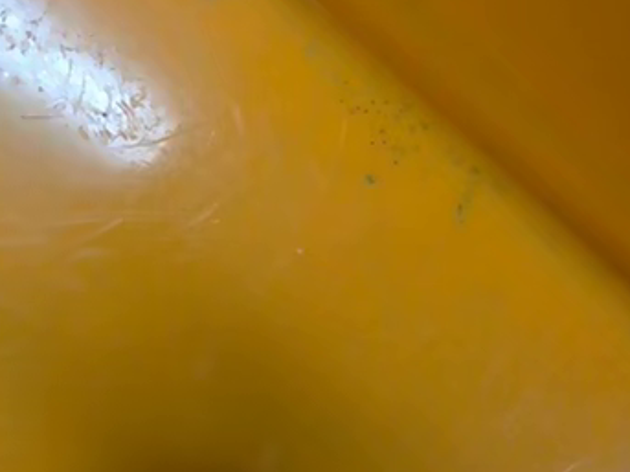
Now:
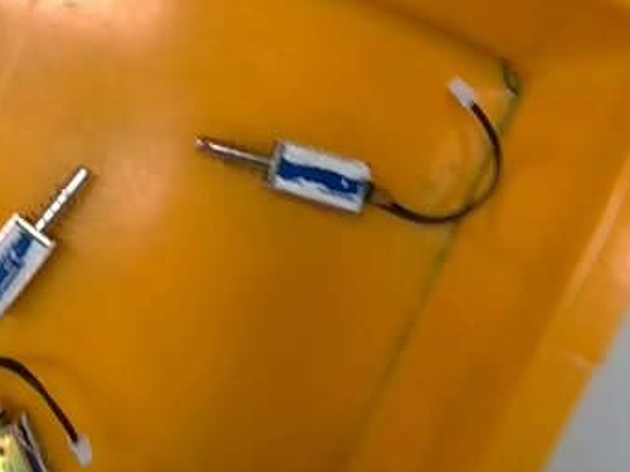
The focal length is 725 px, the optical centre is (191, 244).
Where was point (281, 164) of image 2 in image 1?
out of view
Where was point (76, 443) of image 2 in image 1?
out of view
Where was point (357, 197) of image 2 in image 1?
out of view
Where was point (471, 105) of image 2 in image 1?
out of view
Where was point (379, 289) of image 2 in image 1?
out of view
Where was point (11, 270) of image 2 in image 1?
out of view
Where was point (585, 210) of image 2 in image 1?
out of view
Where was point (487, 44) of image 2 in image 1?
out of view
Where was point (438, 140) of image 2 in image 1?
out of view
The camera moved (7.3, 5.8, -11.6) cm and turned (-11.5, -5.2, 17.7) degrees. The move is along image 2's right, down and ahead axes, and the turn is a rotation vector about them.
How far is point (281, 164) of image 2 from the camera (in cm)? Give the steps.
Same point in image 1: out of view, so can't triangulate
Estimated depth ≈ 21.8 cm
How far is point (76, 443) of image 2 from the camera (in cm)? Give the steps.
Same point in image 1: out of view, so can't triangulate
Estimated depth ≈ 24.2 cm
